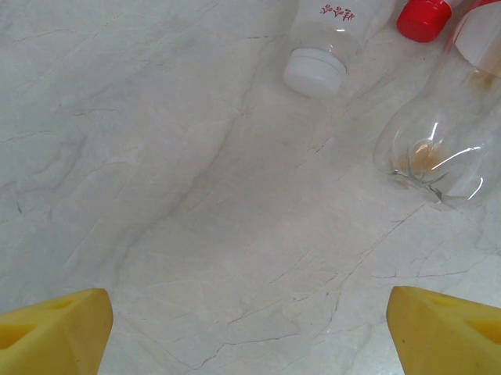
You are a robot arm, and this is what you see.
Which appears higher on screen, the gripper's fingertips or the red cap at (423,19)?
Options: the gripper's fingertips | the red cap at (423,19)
the red cap at (423,19)
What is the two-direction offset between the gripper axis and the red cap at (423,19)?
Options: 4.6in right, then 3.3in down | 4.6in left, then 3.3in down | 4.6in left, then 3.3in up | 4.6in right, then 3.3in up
4.6in right, then 3.3in up
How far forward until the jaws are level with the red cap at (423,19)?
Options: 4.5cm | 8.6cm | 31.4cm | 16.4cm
16.4cm
